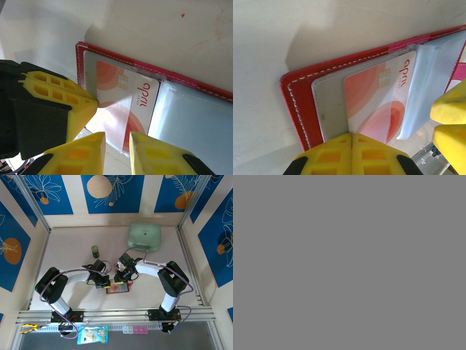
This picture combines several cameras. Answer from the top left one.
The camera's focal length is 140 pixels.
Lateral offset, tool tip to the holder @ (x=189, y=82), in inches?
right by 1.6 inches
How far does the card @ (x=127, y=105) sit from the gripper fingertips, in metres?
0.029 metres
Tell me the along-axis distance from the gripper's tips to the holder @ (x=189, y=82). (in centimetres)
0.5 centimetres
